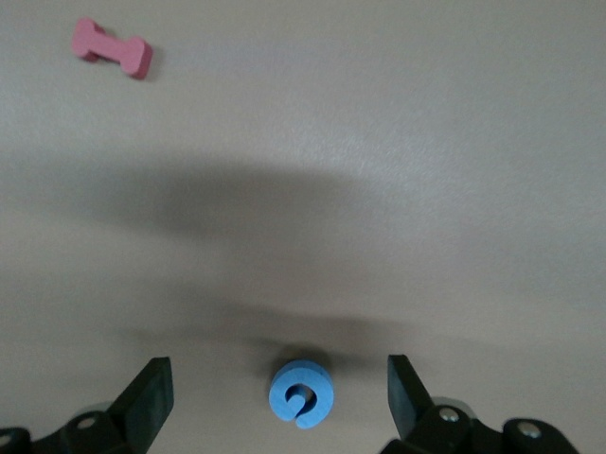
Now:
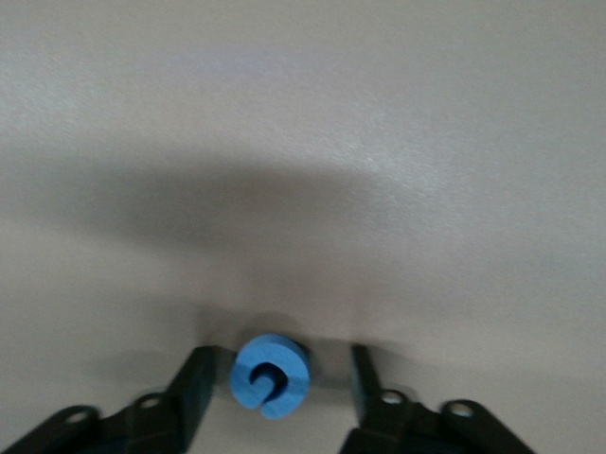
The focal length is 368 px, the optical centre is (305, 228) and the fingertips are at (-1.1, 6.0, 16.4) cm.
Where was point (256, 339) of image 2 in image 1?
[289, 364]
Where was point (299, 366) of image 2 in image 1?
[325, 385]
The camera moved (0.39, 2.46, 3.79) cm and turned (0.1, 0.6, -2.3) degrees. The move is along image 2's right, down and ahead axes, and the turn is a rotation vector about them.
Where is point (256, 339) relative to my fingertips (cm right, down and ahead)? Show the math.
Same point in image 1: (289, 364)
Lens distortion: small
Without the rotation = (289, 364) rotated by (-0.1, -0.6, 2.3) degrees = (280, 364)
Disparity in y = 364 − 339 = 25 px
Pixels from centre = 364 − 228 = 136 px
Depth = (focal length × move down − pixels from centre × move ahead) / disparity = (368 × 2.46 − 136 × 3.79) / 25 = (905.28 − 515.44) / 25 = 389.84 / 25 = 15.6 cm
Right of the camera = (x − centre x) × depth / focal length = (256 − 305) × 15.6 / 368 = -2.1 cm
Down from the camera = (y − centre y) × depth / focal length = (339 − 228) × 15.6 / 368 = 4.7 cm
Offset = (right, down, depth) − fingertips = (-2.1, 4.7, 15.6) − (-1.1, 6.0, 16.4) = (-1.0, -1.3, -0.8) cm
Between the fingers? maybe
